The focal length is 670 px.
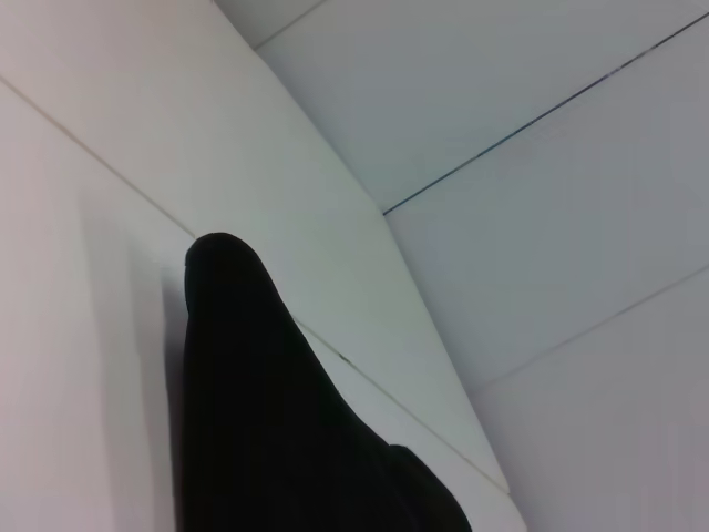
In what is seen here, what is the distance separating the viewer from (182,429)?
10.92 inches

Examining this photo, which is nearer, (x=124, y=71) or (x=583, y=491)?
(x=124, y=71)

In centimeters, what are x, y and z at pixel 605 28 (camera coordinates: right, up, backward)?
(38.4, 35.9, -101.4)

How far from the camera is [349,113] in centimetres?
104.6

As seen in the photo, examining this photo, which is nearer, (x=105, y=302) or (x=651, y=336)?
(x=105, y=302)

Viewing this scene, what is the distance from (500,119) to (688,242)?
0.344 metres

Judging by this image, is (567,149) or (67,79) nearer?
(67,79)

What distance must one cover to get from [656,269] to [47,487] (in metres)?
0.835

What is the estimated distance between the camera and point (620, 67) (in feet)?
3.344

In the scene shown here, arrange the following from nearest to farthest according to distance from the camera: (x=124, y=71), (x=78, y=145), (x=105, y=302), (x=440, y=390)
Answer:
(x=105, y=302), (x=78, y=145), (x=124, y=71), (x=440, y=390)

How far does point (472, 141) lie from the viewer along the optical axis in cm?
108.5

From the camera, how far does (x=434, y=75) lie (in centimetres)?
102.8

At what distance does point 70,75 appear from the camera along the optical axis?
36.8cm

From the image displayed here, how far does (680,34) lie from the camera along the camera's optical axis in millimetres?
997

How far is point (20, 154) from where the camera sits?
0.929 ft

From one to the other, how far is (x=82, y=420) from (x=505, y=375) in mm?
753

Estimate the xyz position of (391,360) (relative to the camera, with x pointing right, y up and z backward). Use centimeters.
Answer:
(4.4, -9.0, -66.4)

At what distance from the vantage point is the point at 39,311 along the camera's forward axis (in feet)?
0.782

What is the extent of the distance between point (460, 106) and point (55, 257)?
0.878m

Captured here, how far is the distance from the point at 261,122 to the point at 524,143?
494 mm

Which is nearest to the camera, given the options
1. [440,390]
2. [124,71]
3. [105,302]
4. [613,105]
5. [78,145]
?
[105,302]

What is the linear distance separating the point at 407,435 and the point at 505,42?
26.61 inches

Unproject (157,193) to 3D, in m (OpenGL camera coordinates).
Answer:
(-0.107, 0.043, -0.385)
